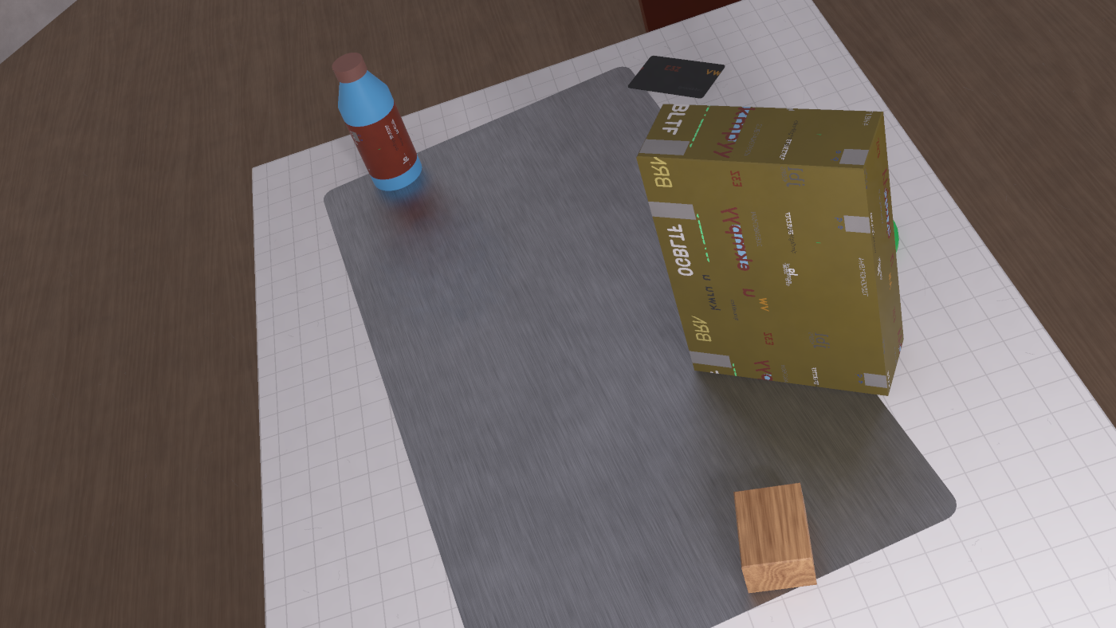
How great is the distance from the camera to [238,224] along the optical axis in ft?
7.727

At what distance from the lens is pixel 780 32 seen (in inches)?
49.42

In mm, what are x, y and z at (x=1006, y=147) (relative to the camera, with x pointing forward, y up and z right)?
(1967, 265, 711)

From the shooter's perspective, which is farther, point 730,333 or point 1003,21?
point 1003,21

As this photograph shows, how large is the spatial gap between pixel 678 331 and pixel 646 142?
0.224 m

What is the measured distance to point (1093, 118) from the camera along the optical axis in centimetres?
196.2

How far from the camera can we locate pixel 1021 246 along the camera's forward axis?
5.961 ft

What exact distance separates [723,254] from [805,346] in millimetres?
101

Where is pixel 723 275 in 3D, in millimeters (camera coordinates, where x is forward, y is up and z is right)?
(878, 27, 117)

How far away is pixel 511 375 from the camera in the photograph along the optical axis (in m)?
1.023

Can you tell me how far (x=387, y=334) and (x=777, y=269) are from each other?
0.391 metres

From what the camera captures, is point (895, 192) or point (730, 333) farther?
point (895, 192)

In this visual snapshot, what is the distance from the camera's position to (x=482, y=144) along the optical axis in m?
1.253

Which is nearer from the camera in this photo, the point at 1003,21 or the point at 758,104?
the point at 758,104

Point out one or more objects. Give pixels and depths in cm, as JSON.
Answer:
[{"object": "block", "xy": [774, 538], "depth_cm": 81.5}, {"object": "card", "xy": [677, 76], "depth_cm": 124.6}]

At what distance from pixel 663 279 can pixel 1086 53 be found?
135.1 cm

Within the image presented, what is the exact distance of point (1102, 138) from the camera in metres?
1.927

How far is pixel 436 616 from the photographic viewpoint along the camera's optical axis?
88.1cm
